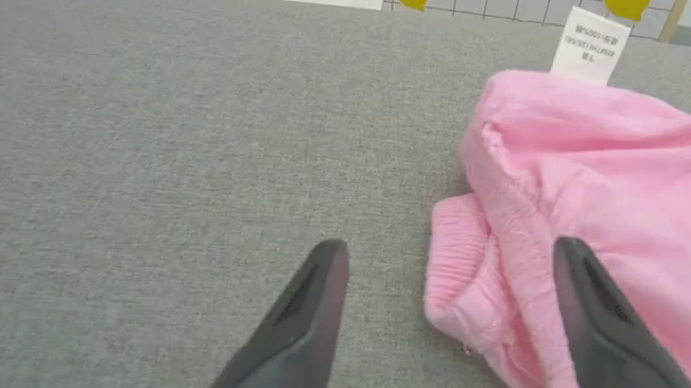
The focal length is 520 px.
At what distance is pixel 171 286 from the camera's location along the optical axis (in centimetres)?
17.9

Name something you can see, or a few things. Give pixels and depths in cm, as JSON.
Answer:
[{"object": "gathered waistband", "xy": [497, 299], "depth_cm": 14.8}]

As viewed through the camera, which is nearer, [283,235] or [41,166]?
[283,235]

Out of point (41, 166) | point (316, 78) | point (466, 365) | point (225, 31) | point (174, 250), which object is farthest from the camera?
point (225, 31)

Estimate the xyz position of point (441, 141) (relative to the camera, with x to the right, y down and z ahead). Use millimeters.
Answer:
(42, -24, 230)

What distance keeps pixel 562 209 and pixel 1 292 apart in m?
0.180

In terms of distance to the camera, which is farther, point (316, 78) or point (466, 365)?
point (316, 78)

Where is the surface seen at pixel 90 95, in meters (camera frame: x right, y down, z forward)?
(-0.111, -0.043, 0.251)

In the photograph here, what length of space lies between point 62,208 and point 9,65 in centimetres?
10.8

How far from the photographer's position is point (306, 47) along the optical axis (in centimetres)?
28.7

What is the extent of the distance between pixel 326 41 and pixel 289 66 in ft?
0.106

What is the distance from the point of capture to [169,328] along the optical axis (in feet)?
0.554

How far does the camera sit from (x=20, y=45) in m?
0.284

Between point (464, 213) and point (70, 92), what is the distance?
0.608 ft

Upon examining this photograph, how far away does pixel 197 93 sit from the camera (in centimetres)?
25.3

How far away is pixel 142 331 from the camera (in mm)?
168

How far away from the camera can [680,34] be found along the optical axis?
875 millimetres

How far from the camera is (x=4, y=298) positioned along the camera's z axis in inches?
6.99
